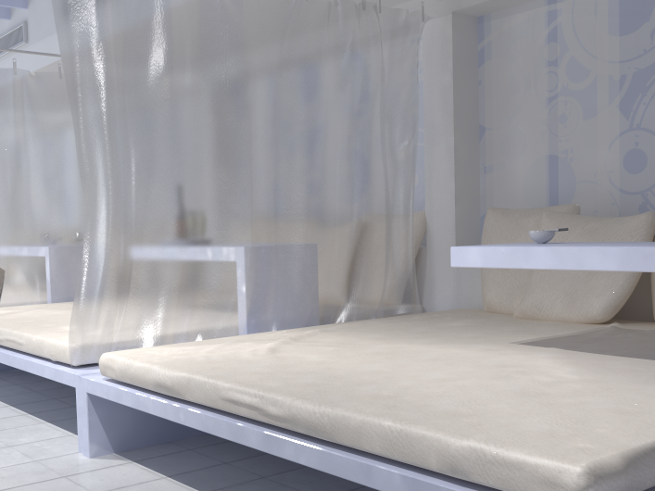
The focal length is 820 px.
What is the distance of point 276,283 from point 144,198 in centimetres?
75

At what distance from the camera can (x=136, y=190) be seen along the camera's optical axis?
315cm

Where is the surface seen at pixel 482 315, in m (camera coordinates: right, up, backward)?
(0.70, -0.32, -3.77)

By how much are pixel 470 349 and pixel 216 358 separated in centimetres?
83

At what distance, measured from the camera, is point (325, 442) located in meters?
1.99

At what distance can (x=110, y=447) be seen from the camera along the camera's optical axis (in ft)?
9.85

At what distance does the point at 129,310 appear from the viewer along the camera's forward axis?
3.14 meters

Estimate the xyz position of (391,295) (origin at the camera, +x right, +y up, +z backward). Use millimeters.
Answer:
(317, -253, -4117)

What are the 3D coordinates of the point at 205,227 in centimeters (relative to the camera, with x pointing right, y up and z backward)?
(-50, 7, -337)

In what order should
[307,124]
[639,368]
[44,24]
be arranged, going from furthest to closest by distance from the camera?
[44,24] > [307,124] > [639,368]

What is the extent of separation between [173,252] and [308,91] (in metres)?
1.00

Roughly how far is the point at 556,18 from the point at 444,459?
2.91 m

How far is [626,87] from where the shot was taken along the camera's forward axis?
3743mm

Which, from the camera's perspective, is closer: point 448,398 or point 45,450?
point 448,398

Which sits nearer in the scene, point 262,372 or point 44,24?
point 262,372

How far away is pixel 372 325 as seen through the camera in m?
3.46

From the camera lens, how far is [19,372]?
15.8 ft

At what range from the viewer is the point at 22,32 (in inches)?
233

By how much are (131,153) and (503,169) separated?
1982 mm

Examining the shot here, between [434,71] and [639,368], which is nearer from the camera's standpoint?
[639,368]

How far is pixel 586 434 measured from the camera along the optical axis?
1.64 m

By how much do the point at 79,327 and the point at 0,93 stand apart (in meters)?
2.56

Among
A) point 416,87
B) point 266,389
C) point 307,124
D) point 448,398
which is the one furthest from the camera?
point 416,87
